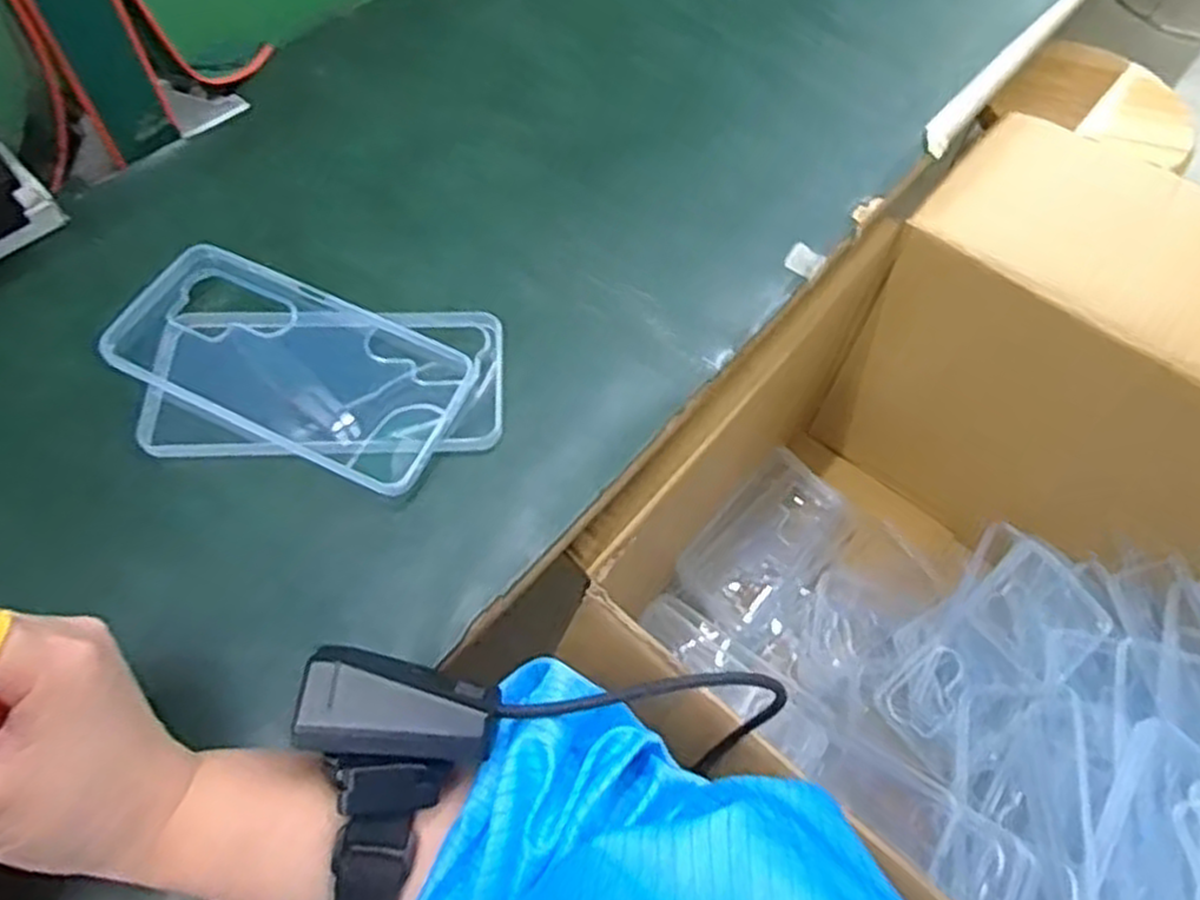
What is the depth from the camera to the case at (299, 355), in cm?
42.8
